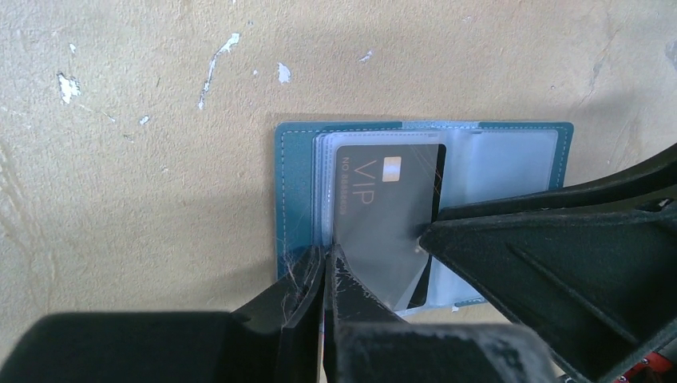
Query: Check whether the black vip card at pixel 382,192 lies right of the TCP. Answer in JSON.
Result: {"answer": true}
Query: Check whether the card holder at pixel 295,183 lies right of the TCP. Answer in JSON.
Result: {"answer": false}
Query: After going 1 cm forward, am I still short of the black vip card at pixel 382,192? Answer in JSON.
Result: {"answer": true}
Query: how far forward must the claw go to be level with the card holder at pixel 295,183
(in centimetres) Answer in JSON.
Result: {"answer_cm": 2.0}
